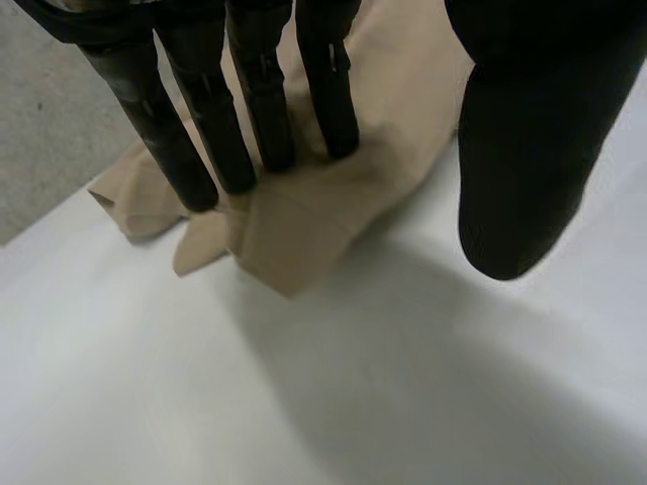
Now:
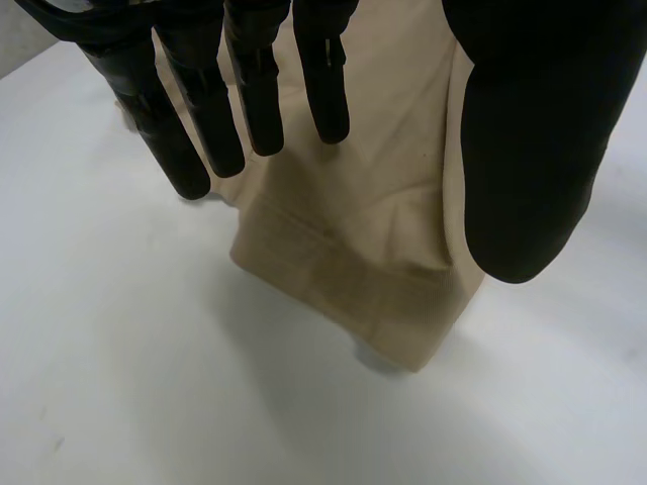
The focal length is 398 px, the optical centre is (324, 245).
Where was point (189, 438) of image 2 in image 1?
out of view
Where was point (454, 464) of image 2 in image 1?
out of view
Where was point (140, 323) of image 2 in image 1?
out of view
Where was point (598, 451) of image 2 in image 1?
out of view
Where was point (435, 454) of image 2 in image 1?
out of view
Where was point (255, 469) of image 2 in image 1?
out of view
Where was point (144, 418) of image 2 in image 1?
out of view
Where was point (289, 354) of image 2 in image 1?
out of view
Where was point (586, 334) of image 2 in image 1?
out of view
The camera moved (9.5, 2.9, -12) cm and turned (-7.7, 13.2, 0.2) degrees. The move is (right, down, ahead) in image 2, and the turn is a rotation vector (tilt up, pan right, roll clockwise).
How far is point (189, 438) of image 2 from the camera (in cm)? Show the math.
Match in image 1: out of view, so can't triangulate
Depth ≈ 25.5 cm
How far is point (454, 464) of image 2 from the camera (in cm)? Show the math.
Match in image 1: out of view, so can't triangulate
Depth ≈ 22.4 cm
